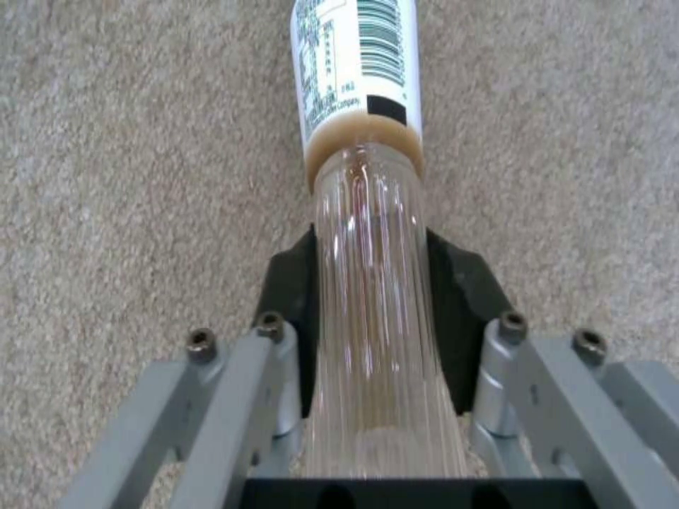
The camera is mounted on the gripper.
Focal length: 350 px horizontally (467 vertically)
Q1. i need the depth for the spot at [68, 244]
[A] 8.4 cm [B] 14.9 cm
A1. [B]

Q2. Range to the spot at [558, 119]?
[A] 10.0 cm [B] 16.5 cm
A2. [B]

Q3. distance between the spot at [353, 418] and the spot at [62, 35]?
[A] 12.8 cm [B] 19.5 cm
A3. [B]

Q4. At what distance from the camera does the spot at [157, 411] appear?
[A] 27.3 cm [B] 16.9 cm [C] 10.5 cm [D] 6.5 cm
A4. [D]

